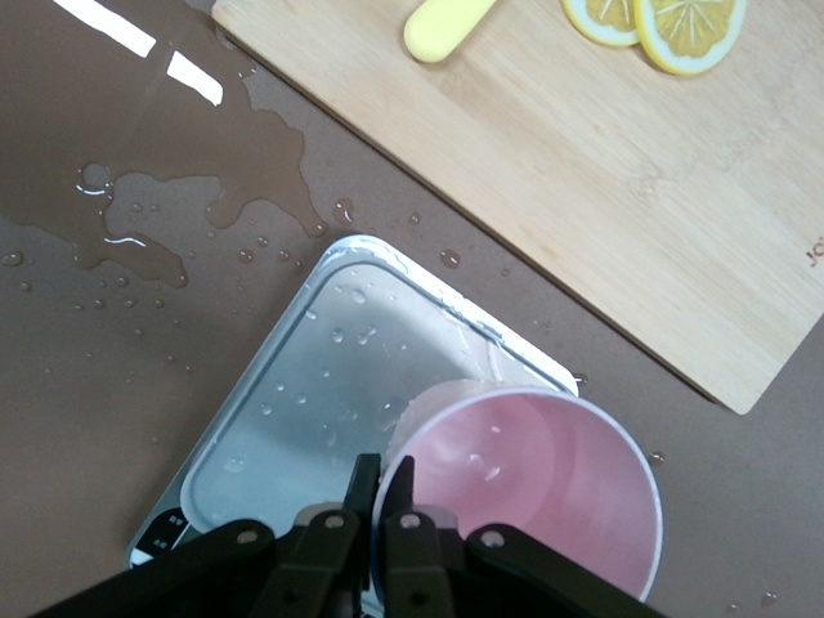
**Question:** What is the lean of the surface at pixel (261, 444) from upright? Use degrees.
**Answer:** 88°

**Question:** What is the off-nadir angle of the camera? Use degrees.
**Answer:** 12°

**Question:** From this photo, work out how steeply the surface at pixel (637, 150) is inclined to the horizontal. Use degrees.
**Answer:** 1°

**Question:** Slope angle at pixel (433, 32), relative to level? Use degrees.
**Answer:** 4°

